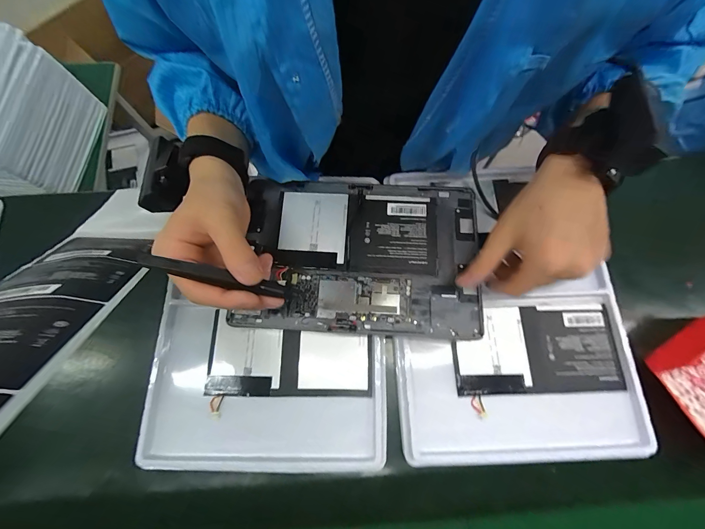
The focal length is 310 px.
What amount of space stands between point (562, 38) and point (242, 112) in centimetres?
28.2

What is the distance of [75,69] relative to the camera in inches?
25.38

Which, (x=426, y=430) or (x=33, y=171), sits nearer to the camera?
(x=426, y=430)

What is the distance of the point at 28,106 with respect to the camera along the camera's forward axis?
0.551 meters

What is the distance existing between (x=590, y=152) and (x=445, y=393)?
25.1cm

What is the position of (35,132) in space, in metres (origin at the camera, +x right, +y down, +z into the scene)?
(-0.578, -0.241, 0.563)

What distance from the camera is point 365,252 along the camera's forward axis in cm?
33.2

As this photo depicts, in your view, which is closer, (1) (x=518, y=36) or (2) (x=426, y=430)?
(1) (x=518, y=36)

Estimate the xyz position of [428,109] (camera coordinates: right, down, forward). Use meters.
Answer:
(0.066, -0.134, 0.267)

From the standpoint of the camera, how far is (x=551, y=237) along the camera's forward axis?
0.249 m

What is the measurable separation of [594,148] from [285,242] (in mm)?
285

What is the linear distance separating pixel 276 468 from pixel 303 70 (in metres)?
0.354

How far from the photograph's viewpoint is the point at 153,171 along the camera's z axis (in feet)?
0.936

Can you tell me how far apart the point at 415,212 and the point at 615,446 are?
308mm

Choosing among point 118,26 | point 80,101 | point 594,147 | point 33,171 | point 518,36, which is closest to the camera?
point 518,36

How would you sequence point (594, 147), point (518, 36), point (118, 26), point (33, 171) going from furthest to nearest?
point (33, 171) → point (118, 26) → point (594, 147) → point (518, 36)

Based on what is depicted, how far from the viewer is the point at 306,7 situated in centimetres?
18.2

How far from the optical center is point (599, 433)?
12.16 inches

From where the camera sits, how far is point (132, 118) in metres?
0.896

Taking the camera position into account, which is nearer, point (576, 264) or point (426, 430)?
point (576, 264)

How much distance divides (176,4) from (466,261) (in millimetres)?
323

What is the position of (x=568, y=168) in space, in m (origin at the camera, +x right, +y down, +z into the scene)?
(0.181, -0.080, 0.259)

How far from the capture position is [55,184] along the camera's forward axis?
23.76 inches
